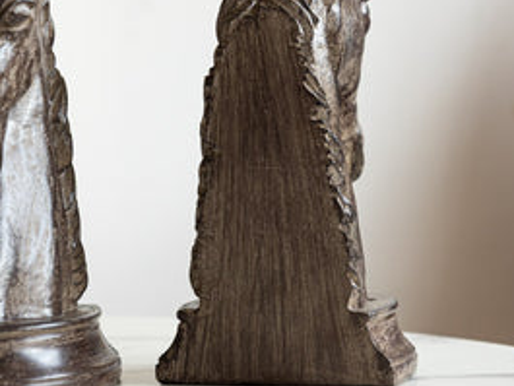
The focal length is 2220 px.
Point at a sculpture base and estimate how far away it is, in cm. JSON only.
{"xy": [288, 369], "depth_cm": 99.8}
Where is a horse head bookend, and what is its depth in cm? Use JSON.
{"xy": [286, 169], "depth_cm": 100.1}
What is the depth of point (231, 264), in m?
1.005
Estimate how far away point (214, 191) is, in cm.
100.9
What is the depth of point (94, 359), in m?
1.002
